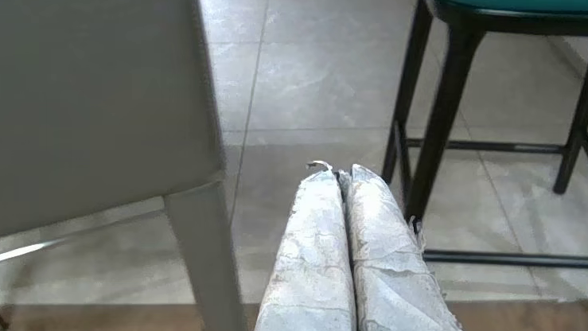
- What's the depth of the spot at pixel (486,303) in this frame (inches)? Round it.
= 37
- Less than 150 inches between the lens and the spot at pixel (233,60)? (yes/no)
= Yes
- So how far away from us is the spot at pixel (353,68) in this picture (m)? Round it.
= 1.74
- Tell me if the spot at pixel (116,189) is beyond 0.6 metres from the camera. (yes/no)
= No
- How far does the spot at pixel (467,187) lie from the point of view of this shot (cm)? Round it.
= 123
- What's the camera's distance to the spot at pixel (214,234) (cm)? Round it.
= 43
